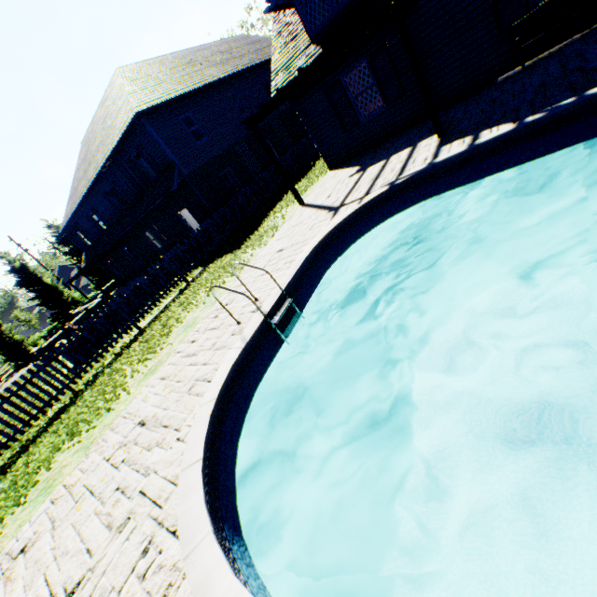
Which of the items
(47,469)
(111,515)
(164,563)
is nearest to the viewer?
(164,563)

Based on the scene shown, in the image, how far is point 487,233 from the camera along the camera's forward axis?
6.83 m

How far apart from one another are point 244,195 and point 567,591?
15.8m

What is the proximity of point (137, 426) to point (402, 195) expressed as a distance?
281 inches

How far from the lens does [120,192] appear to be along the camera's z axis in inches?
798

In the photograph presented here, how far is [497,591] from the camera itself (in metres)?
3.17

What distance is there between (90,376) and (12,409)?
675cm

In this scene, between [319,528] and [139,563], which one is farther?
[319,528]

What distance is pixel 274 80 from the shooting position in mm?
11523

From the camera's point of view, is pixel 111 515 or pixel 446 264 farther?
pixel 446 264

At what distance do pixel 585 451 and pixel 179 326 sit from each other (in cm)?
828

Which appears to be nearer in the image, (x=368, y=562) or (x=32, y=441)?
(x=368, y=562)

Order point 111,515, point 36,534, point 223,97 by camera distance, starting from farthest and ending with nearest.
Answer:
point 223,97 → point 36,534 → point 111,515

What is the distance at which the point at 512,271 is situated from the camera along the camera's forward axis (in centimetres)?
631

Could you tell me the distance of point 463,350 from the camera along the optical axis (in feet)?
18.3

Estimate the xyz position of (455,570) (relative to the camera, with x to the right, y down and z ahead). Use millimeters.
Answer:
(1824, 3156, 3465)

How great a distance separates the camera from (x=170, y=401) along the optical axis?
5070 millimetres

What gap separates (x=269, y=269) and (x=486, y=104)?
22.3 feet

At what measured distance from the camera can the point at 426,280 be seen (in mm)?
7707

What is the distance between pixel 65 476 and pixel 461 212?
373 inches

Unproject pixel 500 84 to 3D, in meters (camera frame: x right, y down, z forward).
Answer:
(5.47, -5.80, 8.09)

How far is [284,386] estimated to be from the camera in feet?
18.3

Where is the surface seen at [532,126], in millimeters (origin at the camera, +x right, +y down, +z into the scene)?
(4088, -3011, 5223)
